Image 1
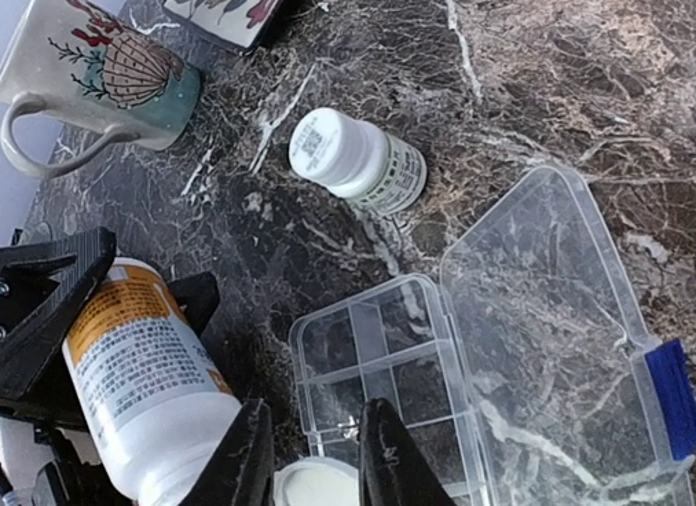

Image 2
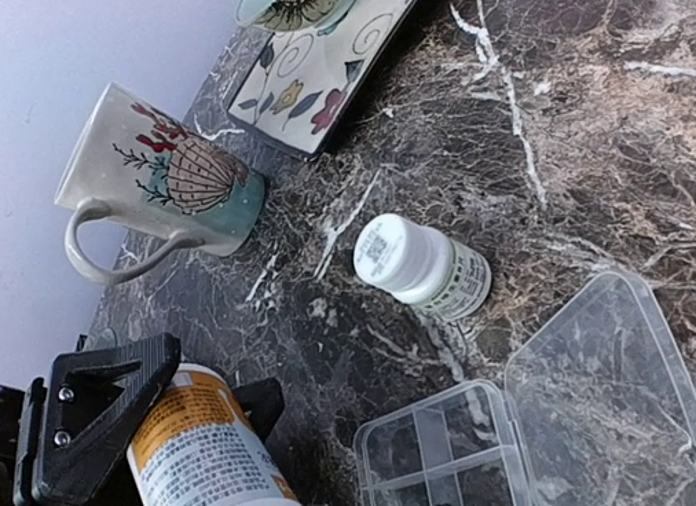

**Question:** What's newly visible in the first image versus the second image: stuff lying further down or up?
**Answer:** Down.

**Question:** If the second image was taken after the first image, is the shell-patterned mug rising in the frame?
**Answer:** No.

